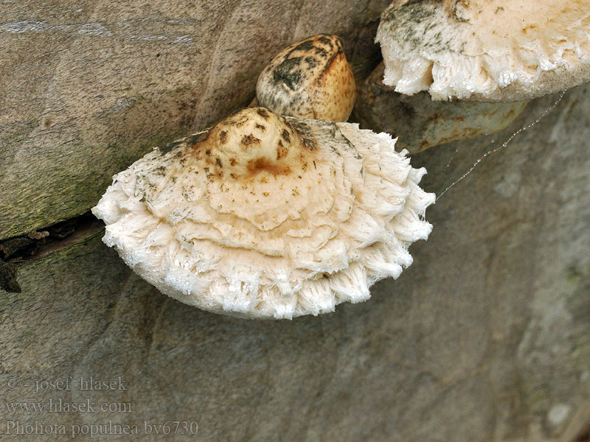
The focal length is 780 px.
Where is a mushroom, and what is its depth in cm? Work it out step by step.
Position in the image: (266, 214)
Endpoints: (98, 216), (431, 202)
Apparent size = √((431 - 98)² + (216 - 202)²) = 333 px
Physical size ≈ 10.0 cm
Depth = focal length · physical size / apparent size = 780 · 10.0 / 333 = 23.4 cm
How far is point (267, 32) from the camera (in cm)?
27.8
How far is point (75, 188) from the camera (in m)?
0.262
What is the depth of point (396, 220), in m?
0.247
